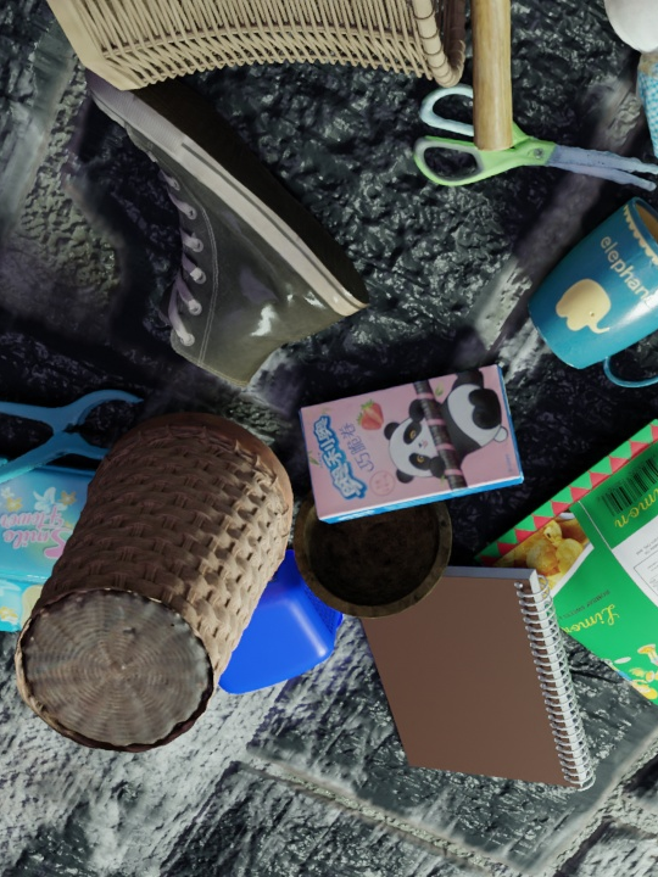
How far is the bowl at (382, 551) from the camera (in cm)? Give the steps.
Endpoints: (293, 550), (451, 550)
Real size ≈ 12.2 cm
Apparent size = 451 − 293 = 158 px
Focal length ≈ 1120 px
Distance from the camera = focal length × real size ÷ apparent size = 1120 × 12.2 ÷ 158 = 86.5 cm
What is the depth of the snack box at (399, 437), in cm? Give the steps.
Endpoints: (308, 467), (512, 423)
Real size ≈ 15.5 cm
Apparent size = √((512 − 308)² + (467 − 423)²) = 209 px
Distance from the camera = focal length × real size ÷ apparent size = 1120 × 15.5 ÷ 209 = 83.1 cm
